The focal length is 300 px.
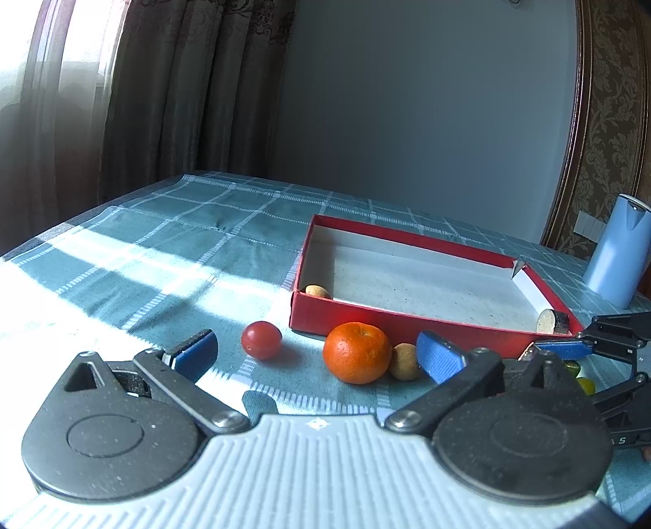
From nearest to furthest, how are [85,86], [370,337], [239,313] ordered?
[370,337], [239,313], [85,86]

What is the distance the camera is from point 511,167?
0.985 metres

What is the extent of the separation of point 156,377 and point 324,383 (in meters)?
0.125

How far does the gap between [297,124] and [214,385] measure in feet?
4.195

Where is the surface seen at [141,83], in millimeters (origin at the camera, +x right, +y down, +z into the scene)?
(-495, -492, 641)

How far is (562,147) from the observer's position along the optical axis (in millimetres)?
815

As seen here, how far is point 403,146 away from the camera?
1139 mm

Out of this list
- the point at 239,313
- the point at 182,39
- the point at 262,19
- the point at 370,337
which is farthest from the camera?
the point at 262,19

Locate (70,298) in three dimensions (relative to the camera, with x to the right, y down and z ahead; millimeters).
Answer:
(-202, 32, 185)

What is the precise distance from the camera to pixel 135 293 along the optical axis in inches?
8.49

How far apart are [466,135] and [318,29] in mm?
784

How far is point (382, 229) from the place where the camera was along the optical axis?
1.238 ft

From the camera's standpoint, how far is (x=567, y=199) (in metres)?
0.826

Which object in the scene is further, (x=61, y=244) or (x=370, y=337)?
(x=61, y=244)

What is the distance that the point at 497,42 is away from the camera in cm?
83.0

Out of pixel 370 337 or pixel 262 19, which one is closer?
pixel 370 337

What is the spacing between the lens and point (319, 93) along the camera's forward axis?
1.171 m

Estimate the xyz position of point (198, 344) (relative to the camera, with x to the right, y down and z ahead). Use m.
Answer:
(-0.049, 0.035, 0.115)

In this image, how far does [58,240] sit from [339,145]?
3.741 ft

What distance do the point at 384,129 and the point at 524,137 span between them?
584 mm

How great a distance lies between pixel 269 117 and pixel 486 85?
93.4 cm

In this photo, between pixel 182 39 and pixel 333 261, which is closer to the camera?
pixel 333 261

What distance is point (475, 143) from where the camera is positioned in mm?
1020
